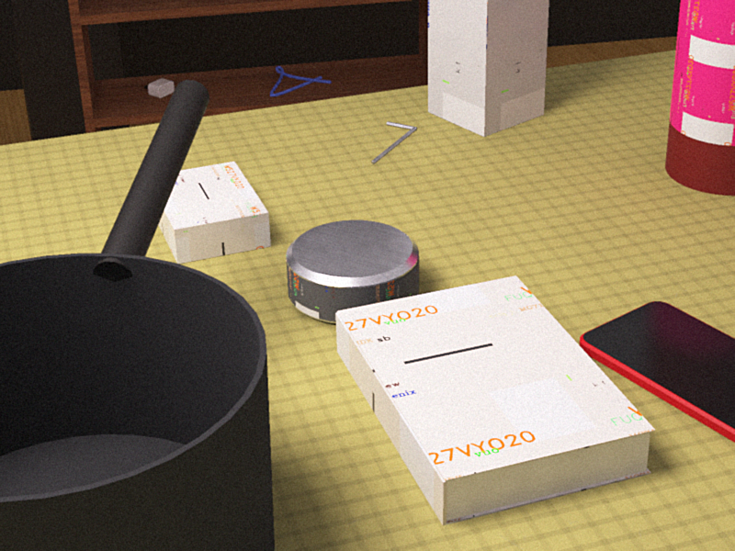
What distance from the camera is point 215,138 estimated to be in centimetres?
110.1

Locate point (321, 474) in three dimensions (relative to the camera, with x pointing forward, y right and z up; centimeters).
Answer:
(71.6, -2.5, -10.6)

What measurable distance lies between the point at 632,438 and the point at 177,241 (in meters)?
0.356

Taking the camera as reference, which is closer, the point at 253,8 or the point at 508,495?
the point at 508,495

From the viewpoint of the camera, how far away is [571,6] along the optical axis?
3.601m

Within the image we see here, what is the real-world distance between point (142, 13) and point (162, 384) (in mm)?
1611

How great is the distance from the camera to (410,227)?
95.8 centimetres

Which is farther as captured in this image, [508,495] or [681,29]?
[681,29]

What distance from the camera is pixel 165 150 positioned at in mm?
764

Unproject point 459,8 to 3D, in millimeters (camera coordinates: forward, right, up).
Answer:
(1061, 73, 210)

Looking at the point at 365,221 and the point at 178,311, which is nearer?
the point at 178,311

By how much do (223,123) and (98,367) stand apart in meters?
0.440

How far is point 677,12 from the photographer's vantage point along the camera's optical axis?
365.9 cm

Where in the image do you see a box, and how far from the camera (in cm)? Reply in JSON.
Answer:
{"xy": [214, 215], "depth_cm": 91.9}

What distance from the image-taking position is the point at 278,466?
2.373ft

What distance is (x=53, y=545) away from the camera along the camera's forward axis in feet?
1.757

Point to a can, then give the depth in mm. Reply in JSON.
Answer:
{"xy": [350, 267], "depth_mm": 838}

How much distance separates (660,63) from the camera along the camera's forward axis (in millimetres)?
1223

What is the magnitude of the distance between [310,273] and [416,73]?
1672 mm
